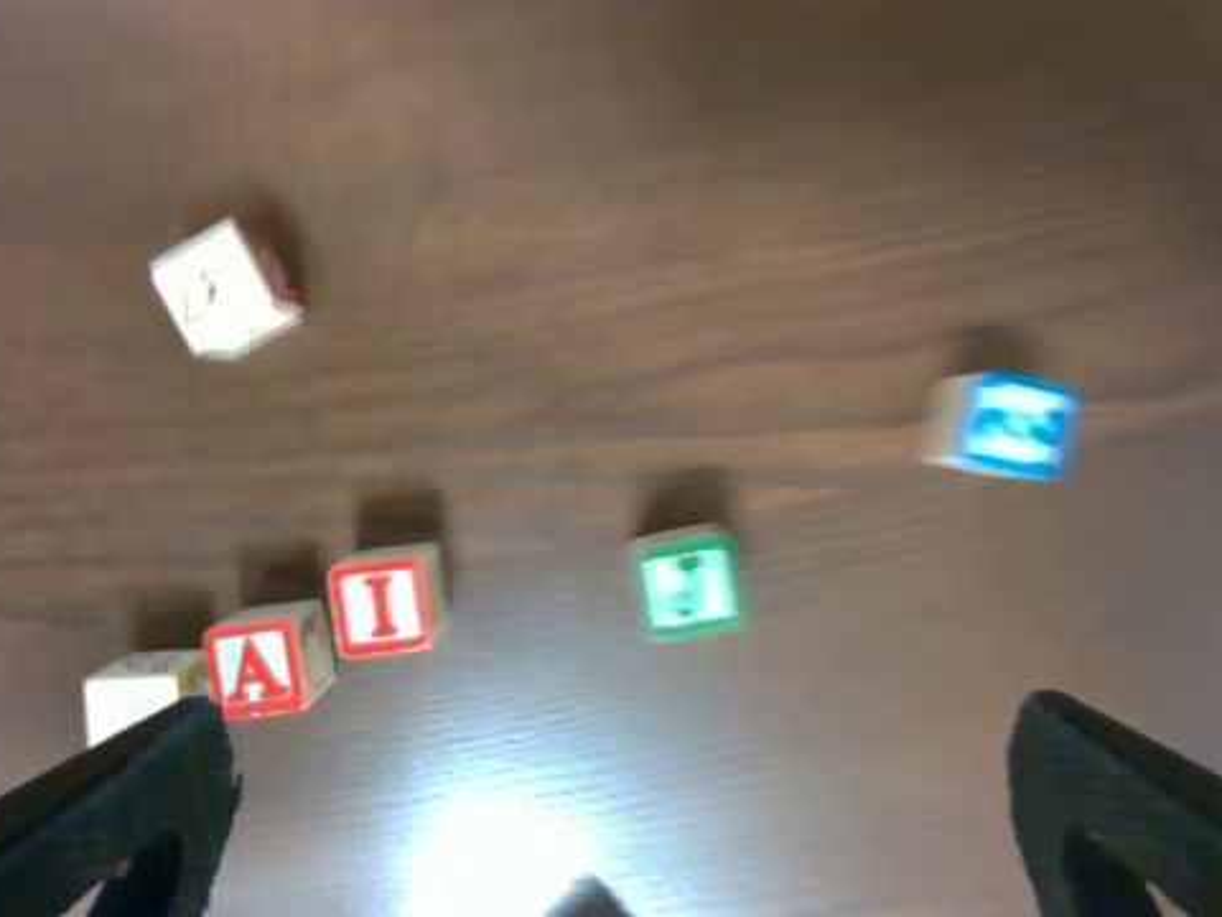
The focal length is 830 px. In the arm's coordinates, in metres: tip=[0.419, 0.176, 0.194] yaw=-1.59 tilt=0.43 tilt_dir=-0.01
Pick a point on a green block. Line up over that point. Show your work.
Green block: pixel (686, 564)
Going straight down, the gripper lands at: (613, 556)
Offset right in the image ≈ 0.024 m
Offset up in the image ≈ 0.001 m
Image right, in the arm's axes = (cos(yaw), sin(yaw)) = (cos(-1.59), sin(-1.59)) = (-0.019, -1.000)
Image up, in the arm's axes = (-sin(yaw), cos(yaw)) = (1.000, -0.019)
Move = offset right × image right + offset up × image up = 0.024 × (-0.019, -1.000) + 0.001 × (1.000, -0.019) = (0.001, -0.024) m
Goal = tip + move = (0.419, 0.176) + (0.001, -0.024) = (0.420, 0.152) m
Distance to move = √(0.001² + (-0.024)²) = 0.024 m
Lined up before the move (within 0.02 m)? 0.024 ≥ 0.02, so no
